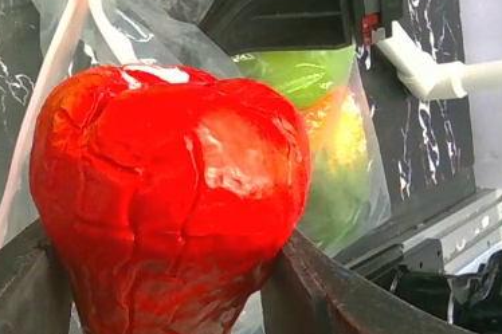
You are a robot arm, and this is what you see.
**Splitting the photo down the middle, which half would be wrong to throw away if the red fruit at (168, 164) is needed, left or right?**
left

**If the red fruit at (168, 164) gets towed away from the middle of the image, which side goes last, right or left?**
right

